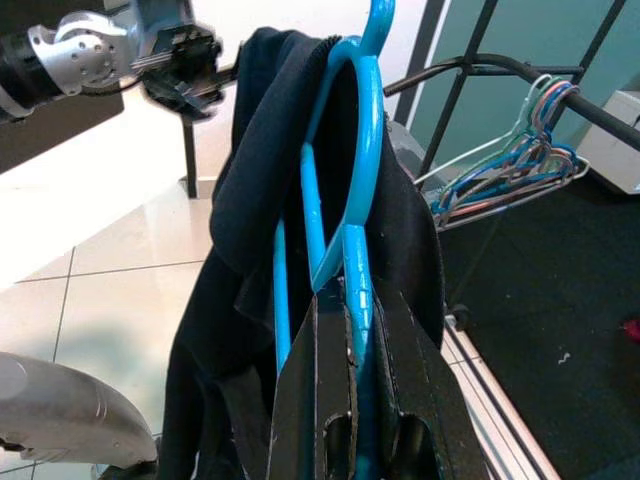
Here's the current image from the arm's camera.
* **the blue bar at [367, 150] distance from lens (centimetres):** 10.9
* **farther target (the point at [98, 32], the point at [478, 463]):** point at [98, 32]
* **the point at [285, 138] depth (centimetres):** 17.2
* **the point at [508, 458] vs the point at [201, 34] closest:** point at [201, 34]
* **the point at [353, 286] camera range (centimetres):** 8.6
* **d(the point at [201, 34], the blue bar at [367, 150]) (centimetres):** 30.3
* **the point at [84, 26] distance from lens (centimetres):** 34.1
